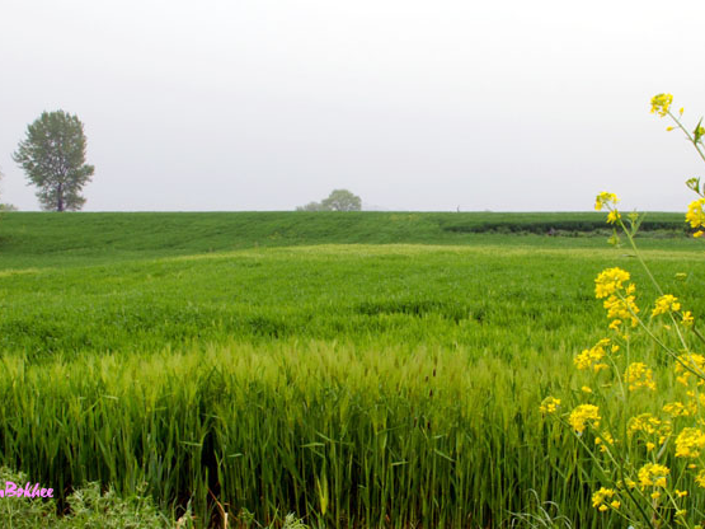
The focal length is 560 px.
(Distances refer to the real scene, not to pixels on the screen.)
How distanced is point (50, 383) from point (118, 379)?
13.8 inches

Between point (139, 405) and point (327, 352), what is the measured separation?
1.16 meters

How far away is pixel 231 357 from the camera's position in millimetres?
3584

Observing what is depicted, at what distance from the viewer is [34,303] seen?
1065 centimetres

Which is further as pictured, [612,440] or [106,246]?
[106,246]

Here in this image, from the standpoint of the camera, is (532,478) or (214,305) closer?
(532,478)

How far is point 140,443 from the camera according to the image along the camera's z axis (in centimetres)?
282

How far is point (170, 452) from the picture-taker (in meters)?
2.61

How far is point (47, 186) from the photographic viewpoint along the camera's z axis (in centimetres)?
8241

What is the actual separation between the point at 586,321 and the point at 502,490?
511 cm

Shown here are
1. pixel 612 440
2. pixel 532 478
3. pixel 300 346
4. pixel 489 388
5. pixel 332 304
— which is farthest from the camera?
pixel 332 304

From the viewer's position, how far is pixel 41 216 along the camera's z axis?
6103 centimetres

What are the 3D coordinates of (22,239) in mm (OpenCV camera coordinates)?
(-26325, -1982, 48211)

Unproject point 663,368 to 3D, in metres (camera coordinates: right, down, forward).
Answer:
(2.23, 0.74, 3.79)

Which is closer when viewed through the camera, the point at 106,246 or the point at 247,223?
the point at 106,246

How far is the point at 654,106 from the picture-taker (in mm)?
1637

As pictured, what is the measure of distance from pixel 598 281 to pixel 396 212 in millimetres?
61519

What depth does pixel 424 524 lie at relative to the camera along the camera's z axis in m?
2.39

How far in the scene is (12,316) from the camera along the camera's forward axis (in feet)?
27.8

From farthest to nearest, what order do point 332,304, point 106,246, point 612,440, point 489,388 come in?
point 106,246 → point 332,304 → point 489,388 → point 612,440

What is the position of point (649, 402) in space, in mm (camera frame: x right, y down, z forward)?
(1459, 677, 2606)

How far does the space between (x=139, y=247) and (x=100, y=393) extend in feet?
146

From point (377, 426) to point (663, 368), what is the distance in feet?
7.83
